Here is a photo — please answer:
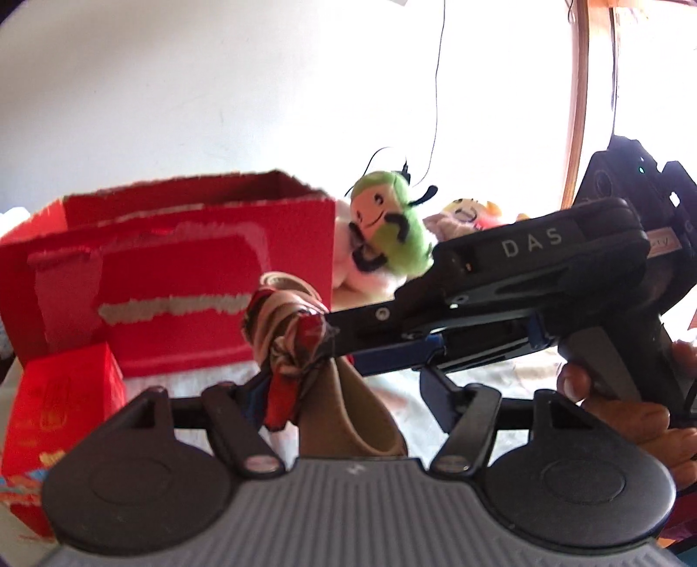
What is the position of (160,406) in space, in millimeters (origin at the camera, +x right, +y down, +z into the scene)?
(-58, 34, 76)

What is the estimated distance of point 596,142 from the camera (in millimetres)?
1178

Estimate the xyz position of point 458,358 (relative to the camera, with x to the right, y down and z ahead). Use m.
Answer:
(0.049, 0.034, 0.155)

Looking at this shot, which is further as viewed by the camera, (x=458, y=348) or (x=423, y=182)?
(x=423, y=182)

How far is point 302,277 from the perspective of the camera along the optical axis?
0.796 ft

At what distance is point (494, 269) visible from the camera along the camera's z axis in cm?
8.9

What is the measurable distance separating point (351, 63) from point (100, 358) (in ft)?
2.79

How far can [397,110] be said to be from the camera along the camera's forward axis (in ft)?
2.68

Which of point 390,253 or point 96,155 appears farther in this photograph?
point 96,155

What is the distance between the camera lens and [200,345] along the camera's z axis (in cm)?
22.9

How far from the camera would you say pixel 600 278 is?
94 mm

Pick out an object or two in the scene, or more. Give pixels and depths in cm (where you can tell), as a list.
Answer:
- looped beige leather strap (349,419)
- yellow plush (471,214): 48.8 cm
- green plush toy (388,227): 34.2 cm
- open red box (183,271): 19.8 cm
- small red printed box (57,415)

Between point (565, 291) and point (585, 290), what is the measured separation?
0.44 inches

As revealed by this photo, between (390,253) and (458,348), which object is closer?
(458,348)

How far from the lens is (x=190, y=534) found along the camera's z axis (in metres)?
0.04

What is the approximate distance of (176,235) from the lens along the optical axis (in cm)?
18.5

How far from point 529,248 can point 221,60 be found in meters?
0.81

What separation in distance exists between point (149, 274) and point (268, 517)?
0.20m
